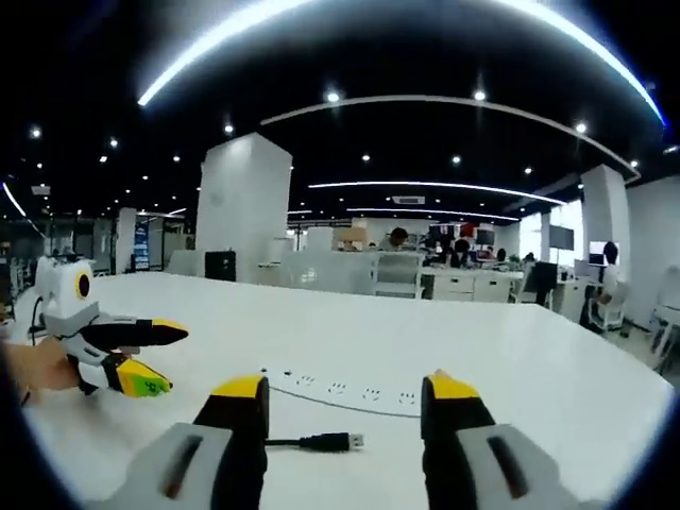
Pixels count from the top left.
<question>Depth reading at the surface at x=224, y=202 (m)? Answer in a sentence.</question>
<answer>The surface at x=224, y=202 lies at roughly 2.54 metres from the camera.</answer>
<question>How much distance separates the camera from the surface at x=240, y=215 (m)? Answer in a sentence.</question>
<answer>Looking through the camera, the surface at x=240, y=215 is about 2.48 metres away.</answer>
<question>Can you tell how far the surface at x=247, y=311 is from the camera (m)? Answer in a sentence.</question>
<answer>Along the camera's viewing axis, the surface at x=247, y=311 is 0.57 metres out.</answer>
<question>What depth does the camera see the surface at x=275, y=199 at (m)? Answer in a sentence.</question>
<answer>In camera coordinates, the surface at x=275, y=199 has a depth of 3.04 metres.</answer>
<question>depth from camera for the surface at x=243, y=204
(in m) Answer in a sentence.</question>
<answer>The camera is separated from the surface at x=243, y=204 by 2.46 metres.</answer>
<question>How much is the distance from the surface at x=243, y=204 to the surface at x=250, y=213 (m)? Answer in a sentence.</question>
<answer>The distance from the surface at x=243, y=204 to the surface at x=250, y=213 is 0.16 metres.</answer>
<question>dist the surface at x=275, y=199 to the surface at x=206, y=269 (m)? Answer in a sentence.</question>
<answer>The straight-line distance between the surface at x=275, y=199 and the surface at x=206, y=269 is 1.40 metres.</answer>
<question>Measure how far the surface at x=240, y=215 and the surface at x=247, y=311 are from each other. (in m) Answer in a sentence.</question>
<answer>A straight line from the surface at x=240, y=215 to the surface at x=247, y=311 would be 2.29 metres long.</answer>
